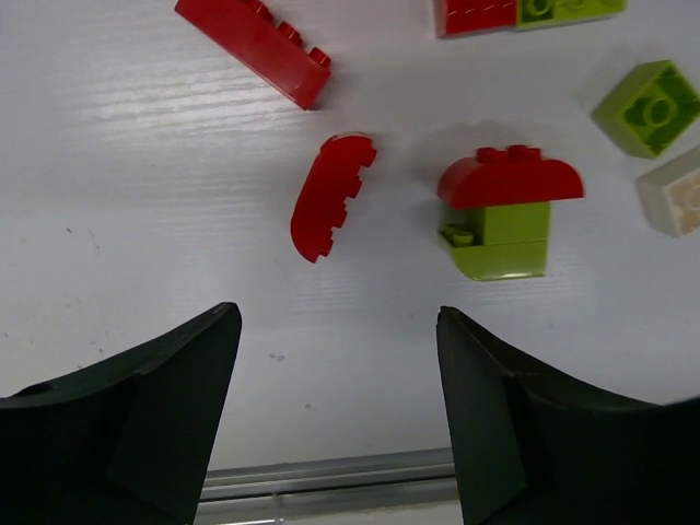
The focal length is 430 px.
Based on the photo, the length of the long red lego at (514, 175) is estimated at 61mm.
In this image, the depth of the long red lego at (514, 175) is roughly 195mm.
